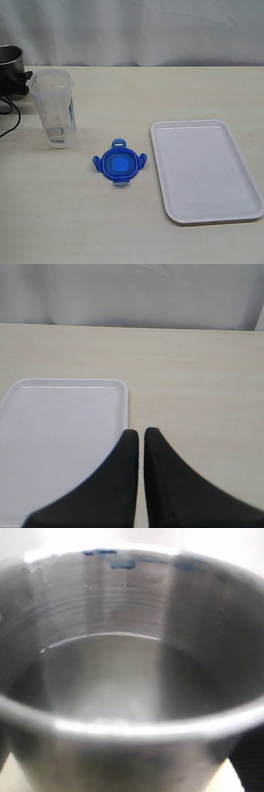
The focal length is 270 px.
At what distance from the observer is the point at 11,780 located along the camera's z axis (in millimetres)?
154

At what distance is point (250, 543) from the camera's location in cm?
23.7

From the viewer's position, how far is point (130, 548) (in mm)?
105

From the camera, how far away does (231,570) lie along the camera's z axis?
0.307 ft
